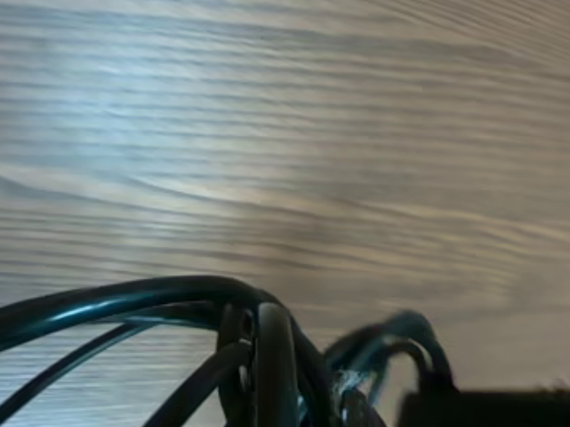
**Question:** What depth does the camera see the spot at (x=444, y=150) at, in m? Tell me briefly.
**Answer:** The depth of the spot at (x=444, y=150) is 0.382 m.

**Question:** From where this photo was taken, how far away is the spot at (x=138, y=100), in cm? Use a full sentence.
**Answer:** Relative to the camera, the spot at (x=138, y=100) sits at a depth of 28.9 cm.

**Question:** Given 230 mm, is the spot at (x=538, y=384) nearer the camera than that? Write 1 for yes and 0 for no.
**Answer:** 0

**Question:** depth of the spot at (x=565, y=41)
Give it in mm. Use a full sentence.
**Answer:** The distance between the lens and the spot at (x=565, y=41) is 421 mm.

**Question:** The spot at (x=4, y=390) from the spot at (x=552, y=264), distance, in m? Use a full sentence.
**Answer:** The vector from the spot at (x=4, y=390) to the spot at (x=552, y=264) has a length of 0.409 m.

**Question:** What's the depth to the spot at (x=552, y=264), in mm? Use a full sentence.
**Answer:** From where the picture was taken, the spot at (x=552, y=264) is about 451 mm away.

